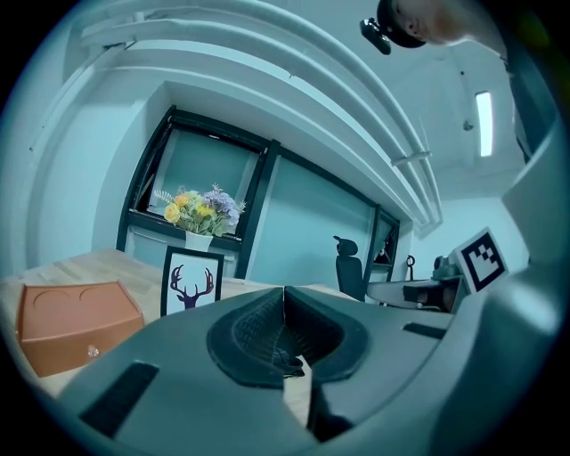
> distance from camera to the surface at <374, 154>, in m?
Around 1.118 metres.
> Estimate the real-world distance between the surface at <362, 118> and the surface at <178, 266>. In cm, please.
Around 133.3 centimetres.
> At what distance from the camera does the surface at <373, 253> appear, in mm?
Around 1693 millimetres.
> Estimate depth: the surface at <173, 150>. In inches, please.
Around 32.3 inches.
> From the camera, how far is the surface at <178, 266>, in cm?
Around 27.9 centimetres.
